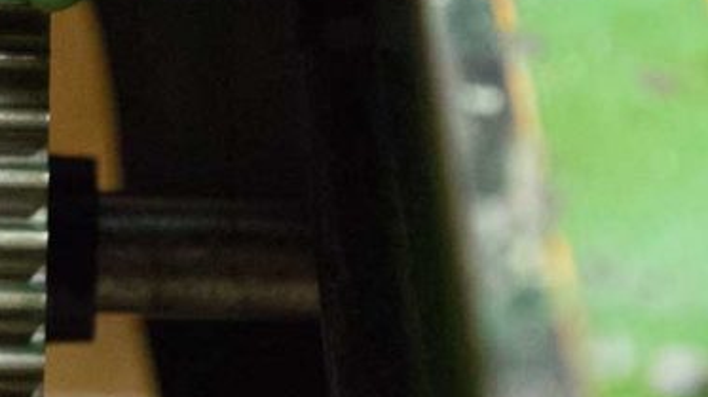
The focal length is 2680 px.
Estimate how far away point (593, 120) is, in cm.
50.5
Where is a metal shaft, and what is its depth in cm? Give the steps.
Position in the image: (202, 259)
Opposite edges: (97, 247), (314, 272)
Span in the image = √((314 - 97)² + (272 - 247)²) = 218 px
Actual span ≈ 6.1 cm
Depth = focal length · actual span / span in the image = 2680 · 6.1 / 218 = 75.0 cm
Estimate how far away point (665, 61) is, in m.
0.515
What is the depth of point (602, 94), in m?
0.510
